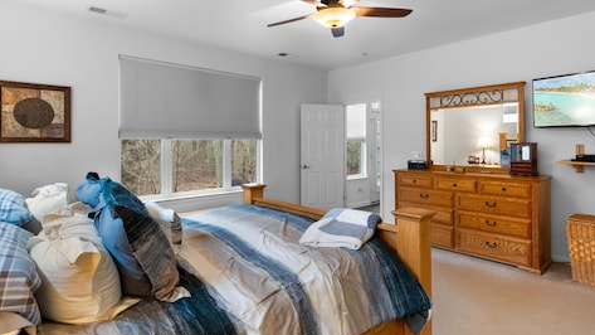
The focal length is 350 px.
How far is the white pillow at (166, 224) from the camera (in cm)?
187.6
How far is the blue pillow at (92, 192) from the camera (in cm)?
194.8
